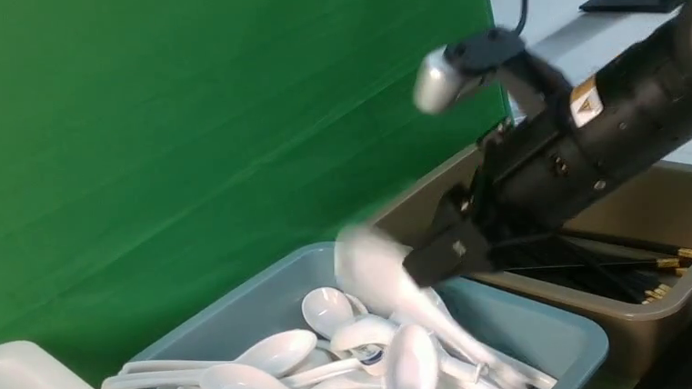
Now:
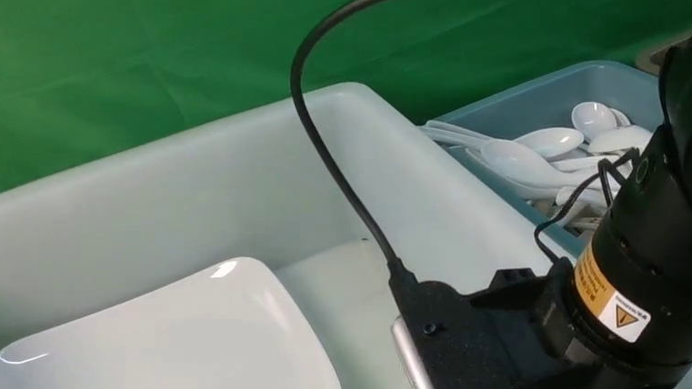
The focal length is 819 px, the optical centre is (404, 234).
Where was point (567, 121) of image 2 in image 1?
[298, 317]
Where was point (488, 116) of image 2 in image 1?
[201, 337]
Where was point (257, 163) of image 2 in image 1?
out of view
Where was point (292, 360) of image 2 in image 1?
out of view
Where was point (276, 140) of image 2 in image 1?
out of view
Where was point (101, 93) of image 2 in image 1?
out of view
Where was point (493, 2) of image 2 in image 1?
[180, 207]
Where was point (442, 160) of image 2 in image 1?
out of view
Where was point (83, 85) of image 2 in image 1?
out of view
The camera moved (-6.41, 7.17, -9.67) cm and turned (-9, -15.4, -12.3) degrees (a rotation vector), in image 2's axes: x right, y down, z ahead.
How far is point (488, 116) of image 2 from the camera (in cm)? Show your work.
In image 1: (201, 337)
Lens distortion: small
Without the rotation = (201, 337) rotated by (9, 15.4, 12.3) degrees = (421, 186)
Shift in y = 186 − 116 = 70 px
Pixels from centre = 186 − 234 = -48 px
Depth = (focal length × move down − pixels from centre × move ahead) / shift = (819 × 7.17 − (-48) × (-9.67)) / 70 = (5872.23 − 464.16) / 70 = 5408.07 / 70 = 77.3 cm
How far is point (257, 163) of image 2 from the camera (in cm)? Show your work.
In image 1: out of view, so can't triangulate
Estimated depth ≈ 69.6 cm
